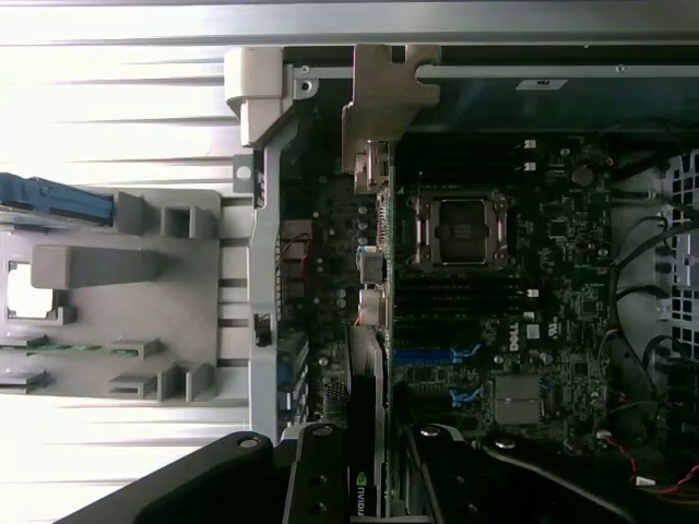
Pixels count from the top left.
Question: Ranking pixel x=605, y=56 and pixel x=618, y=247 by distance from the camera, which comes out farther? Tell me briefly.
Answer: Probably pixel x=618, y=247.

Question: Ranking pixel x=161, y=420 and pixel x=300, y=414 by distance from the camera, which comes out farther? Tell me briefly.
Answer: Probably pixel x=161, y=420.

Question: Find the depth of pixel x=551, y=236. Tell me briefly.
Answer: Roughly 402 mm from the viewpoint.

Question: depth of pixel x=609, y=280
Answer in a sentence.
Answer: That's 401 mm.

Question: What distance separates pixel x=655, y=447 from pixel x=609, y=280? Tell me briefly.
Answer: Estimated: 157 mm.

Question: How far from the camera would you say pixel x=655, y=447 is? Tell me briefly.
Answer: Maybe 388 mm.

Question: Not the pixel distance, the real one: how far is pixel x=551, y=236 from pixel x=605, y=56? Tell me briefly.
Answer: Estimated: 182 mm.

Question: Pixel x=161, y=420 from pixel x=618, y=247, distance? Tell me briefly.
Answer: roughly 477 mm

